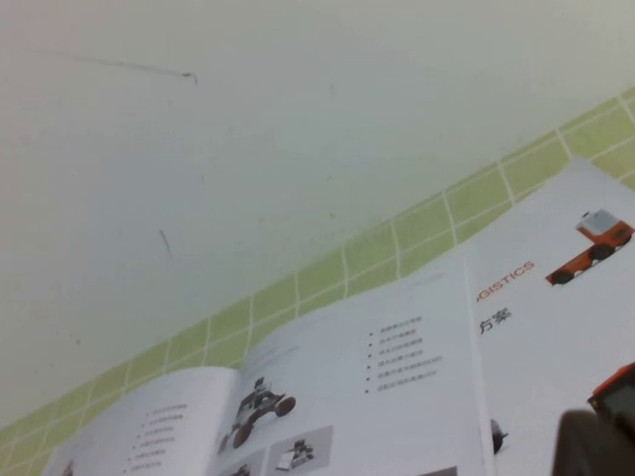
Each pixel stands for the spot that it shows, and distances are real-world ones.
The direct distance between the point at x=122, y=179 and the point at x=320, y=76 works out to 180 millimetres.
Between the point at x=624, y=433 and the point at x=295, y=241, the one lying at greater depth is the point at x=295, y=241.
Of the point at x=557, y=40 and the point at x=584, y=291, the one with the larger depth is the point at x=557, y=40.
